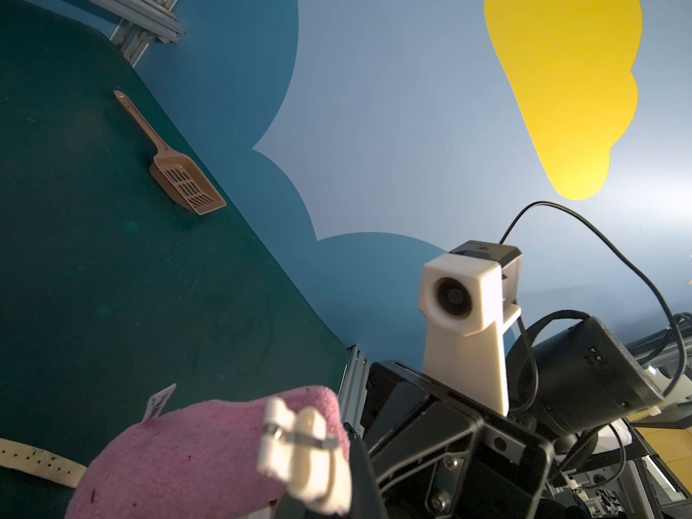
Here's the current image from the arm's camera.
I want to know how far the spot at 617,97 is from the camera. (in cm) 47 centimeters
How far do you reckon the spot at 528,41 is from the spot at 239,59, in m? 0.47 meters
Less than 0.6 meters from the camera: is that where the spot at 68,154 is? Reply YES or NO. YES
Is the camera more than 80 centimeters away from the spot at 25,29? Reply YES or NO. NO
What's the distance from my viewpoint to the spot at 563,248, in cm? 55 centimeters
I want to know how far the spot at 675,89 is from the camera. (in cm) 46 centimeters
